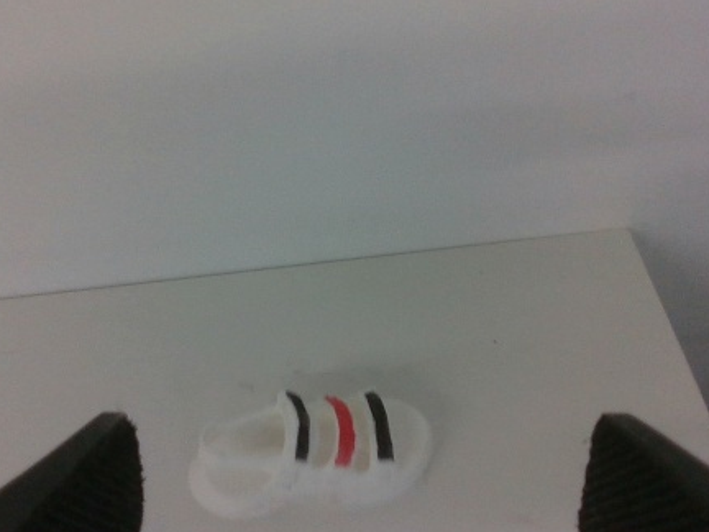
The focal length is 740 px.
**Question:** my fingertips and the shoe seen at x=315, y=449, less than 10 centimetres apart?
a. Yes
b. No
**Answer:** b.

